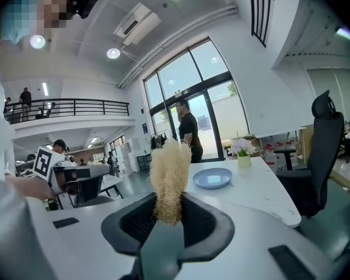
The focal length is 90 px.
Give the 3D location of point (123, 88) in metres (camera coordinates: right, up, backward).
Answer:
(-2.904, 2.956, -4.580)

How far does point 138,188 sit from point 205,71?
4354mm

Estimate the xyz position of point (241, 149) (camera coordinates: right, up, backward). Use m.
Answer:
(0.455, -0.058, -0.574)

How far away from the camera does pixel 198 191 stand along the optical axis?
0.470m

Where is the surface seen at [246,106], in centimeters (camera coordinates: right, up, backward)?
(191.0, 90.9, -212.7)

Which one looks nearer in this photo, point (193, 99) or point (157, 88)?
point (193, 99)

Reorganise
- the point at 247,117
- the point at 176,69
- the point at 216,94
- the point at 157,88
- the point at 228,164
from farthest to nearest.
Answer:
1. the point at 157,88
2. the point at 176,69
3. the point at 216,94
4. the point at 247,117
5. the point at 228,164

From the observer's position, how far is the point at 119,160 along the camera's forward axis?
531.8 centimetres

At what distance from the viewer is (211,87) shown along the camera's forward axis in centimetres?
284.9

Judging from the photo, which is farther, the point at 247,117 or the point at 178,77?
the point at 178,77

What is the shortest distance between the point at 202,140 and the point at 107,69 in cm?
579.1

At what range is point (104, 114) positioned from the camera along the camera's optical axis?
353.1cm

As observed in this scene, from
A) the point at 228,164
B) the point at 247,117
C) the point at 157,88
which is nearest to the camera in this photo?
the point at 228,164

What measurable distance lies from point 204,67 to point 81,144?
25.128 ft

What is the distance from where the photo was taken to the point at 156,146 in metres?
3.689

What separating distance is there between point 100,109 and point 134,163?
299.1cm

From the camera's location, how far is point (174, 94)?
347.0 centimetres

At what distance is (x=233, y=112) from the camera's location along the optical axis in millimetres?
2571

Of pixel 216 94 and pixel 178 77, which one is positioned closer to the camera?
pixel 216 94

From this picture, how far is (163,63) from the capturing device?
11.572 feet

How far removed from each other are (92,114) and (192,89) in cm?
412.0

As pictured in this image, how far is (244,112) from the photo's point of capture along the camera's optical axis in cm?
237.7

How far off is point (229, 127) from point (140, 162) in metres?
3.982
